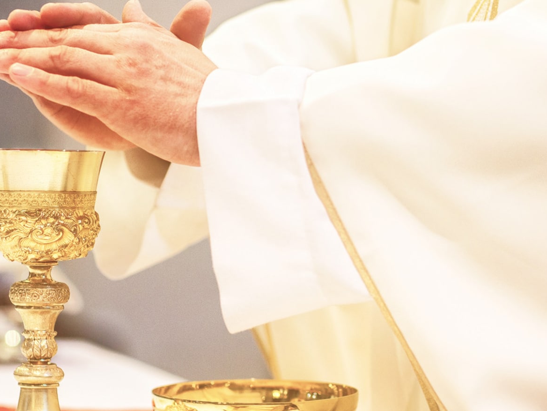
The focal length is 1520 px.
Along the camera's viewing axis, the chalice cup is 1099 millimetres out.
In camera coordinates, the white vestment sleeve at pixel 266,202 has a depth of 1134 millimetres.
